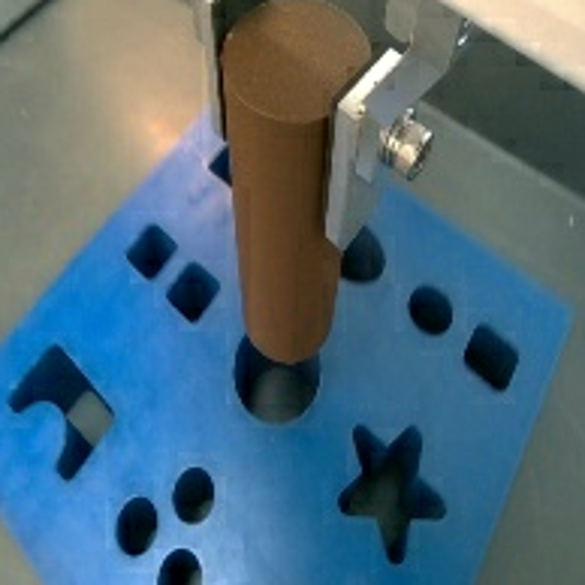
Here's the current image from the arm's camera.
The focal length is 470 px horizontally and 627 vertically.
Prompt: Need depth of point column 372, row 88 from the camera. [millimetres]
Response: 110 mm

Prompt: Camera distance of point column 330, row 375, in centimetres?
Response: 23 cm

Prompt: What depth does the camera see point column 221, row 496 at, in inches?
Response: 8 in

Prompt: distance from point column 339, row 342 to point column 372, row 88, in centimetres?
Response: 14 cm

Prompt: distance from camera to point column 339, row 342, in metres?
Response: 0.24 m

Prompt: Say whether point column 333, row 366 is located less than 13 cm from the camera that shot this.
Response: No

